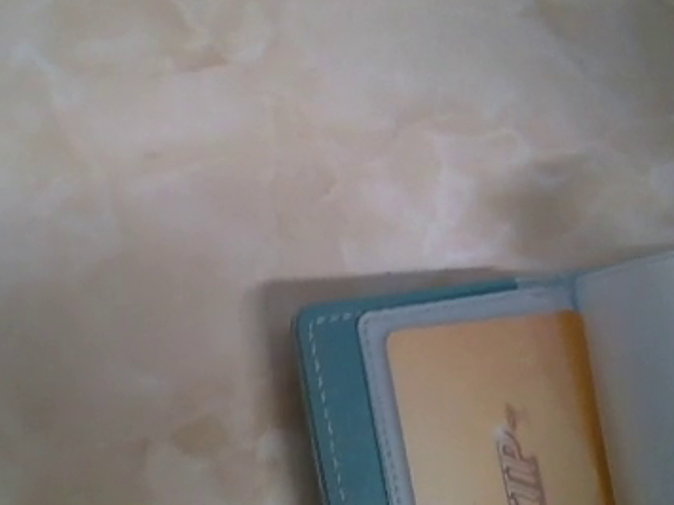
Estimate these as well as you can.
Determine whether point x=443, y=359 or point x=82, y=471 is closer to the camera.

point x=82, y=471

What depth does the camera see point x=107, y=114 at, in mm?

142mm

Estimate how far from the lens point x=669, y=154 is. In mm, please.

214mm

What's the distance to point x=373, y=152 from the camera position, in mm?

168mm

